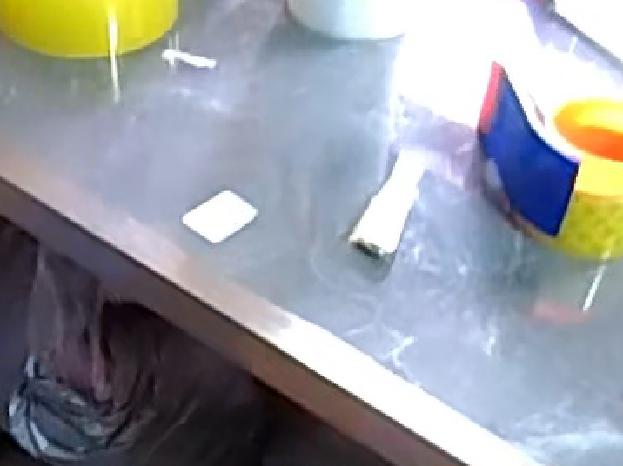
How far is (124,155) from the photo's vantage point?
708 mm

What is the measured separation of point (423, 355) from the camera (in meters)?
0.59

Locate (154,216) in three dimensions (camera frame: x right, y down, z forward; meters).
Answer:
(-0.098, -0.010, 0.662)

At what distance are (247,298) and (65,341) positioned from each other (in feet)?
0.77

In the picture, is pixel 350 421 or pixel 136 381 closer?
pixel 350 421

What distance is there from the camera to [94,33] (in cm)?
76.0

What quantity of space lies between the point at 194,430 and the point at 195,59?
0.30 meters

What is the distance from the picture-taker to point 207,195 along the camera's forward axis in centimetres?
67.6

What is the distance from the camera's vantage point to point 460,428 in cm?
55.3

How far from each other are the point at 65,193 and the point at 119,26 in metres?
0.17

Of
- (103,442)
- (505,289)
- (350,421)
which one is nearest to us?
(350,421)

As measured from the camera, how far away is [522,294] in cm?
63.7

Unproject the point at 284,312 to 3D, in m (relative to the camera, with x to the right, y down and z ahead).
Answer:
(-0.015, 0.045, 0.604)

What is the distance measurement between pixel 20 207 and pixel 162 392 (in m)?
0.20

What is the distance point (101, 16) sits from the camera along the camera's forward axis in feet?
2.48

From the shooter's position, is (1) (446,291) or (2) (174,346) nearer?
(1) (446,291)

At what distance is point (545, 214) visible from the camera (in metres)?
0.65

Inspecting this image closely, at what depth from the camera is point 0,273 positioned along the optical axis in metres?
0.90

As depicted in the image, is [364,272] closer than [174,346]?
Yes

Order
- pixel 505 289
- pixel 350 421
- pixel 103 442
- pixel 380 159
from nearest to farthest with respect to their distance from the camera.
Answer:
pixel 350 421 < pixel 505 289 < pixel 380 159 < pixel 103 442

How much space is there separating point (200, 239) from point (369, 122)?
0.545 ft

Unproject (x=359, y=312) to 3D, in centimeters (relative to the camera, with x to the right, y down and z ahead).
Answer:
(2.7, 4.6, 61.1)

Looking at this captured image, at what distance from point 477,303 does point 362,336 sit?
0.08 m
